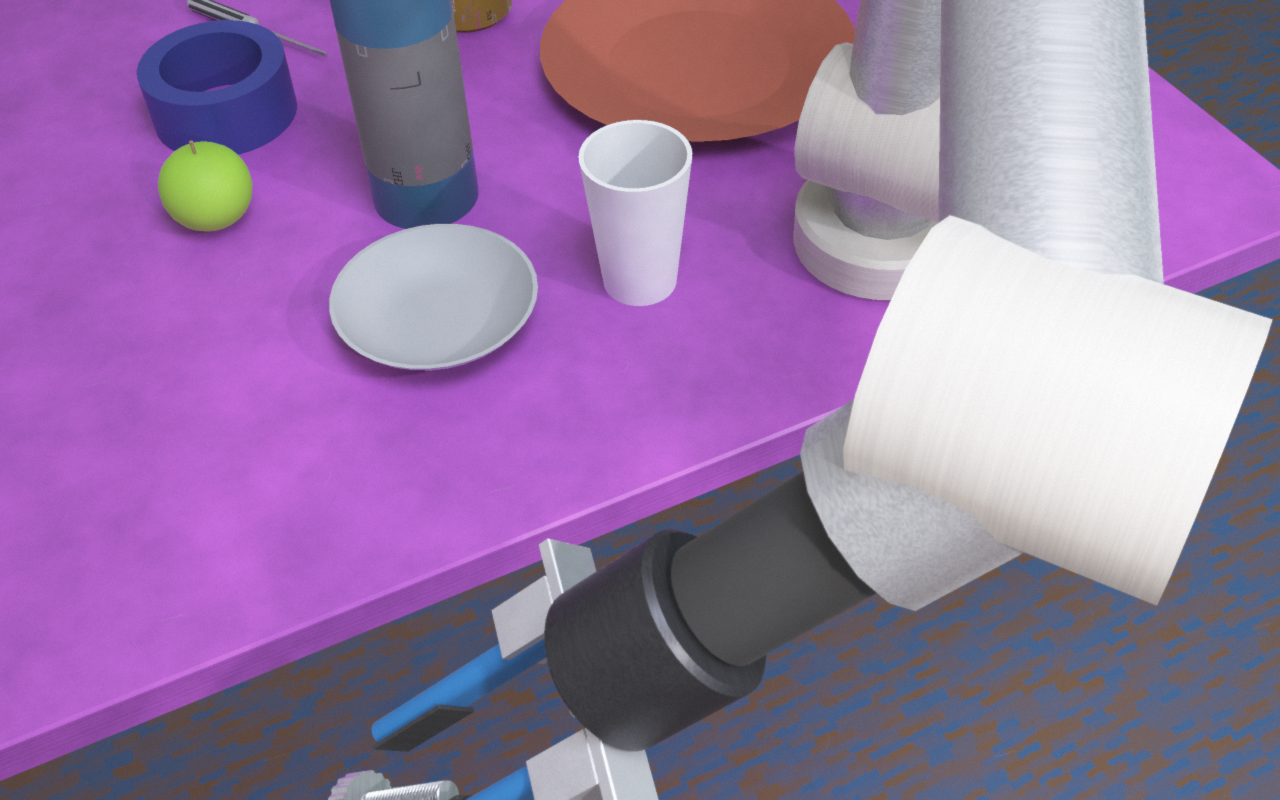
Q: What is the distance between the point at [247, 729] and the plate @ [691, 61], measured point to point, in centimetres? A rough figure will do. Tell me briefly.
A: Roughly 99 cm in a straight line.
Q: I'm wondering how far the bowl @ [433, 296] is from the cup @ [637, 215]. Give it in centimetres. A rough figure will do. Answer in a sentence.
A: It comes to 16 cm.
Q: How much is the distance from the point at [608, 555] to the point at [769, 112], in centimetres? A rough figure will do. Answer in a sentence.
A: It's about 88 cm.
Q: which one closer to camera, the cup @ [637, 215] or the plate @ [691, 61]? Tell me briefly.
A: Looks like the cup.
Q: In this picture, how far from the camera is the bowl @ [433, 296], in centimetres? A rough figure will do. Tell me briefly.
A: 95 cm.
Q: From where the camera stands, is the point at [769, 112] or the point at [608, 555] closer? Tell me briefly.
A: Should be the point at [769, 112].
Q: Check whether the distance from the camera to the point at [247, 729] exceeds 75 cm. Return a boolean.
A: True
